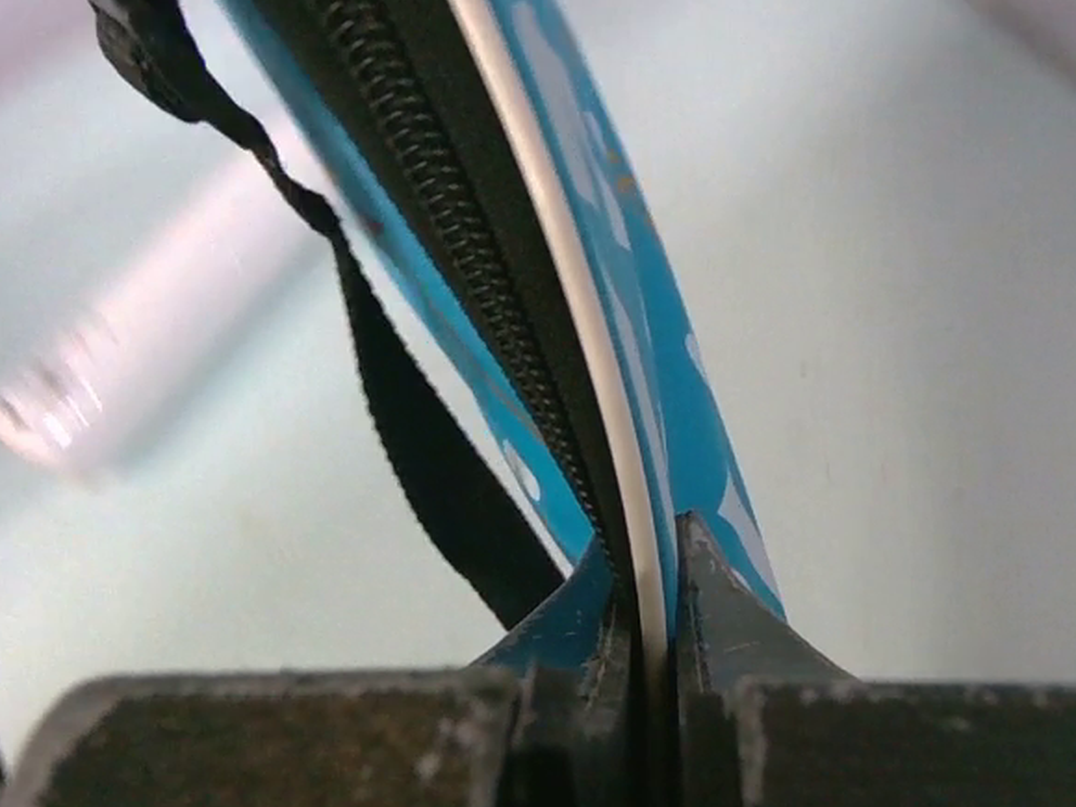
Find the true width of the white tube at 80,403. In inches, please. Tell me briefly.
A grasp on the white tube at 80,403 requires a jaw opening of about 2.8 in.
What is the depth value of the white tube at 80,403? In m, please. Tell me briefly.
The white tube at 80,403 appears at a camera distance of 0.408 m.
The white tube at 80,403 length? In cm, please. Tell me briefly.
The estimate for the length of the white tube at 80,403 is 20.0 cm.
